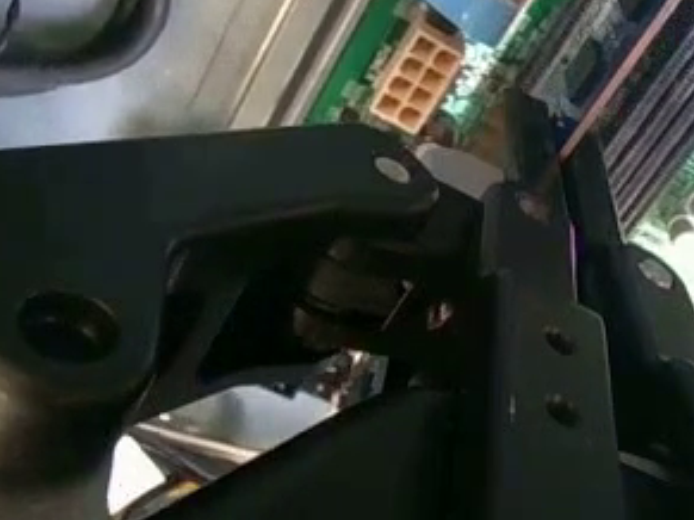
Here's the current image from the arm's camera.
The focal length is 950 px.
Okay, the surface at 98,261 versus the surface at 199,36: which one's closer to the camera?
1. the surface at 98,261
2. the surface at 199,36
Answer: 1
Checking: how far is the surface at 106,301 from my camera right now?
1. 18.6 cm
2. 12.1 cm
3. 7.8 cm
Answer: 3
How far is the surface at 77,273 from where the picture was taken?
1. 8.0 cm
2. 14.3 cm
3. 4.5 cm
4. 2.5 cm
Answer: 1
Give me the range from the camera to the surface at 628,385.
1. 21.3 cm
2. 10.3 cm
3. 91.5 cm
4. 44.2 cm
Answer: 2
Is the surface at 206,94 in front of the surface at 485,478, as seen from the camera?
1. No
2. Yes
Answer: 1
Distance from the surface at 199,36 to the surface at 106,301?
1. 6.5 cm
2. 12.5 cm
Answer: 2
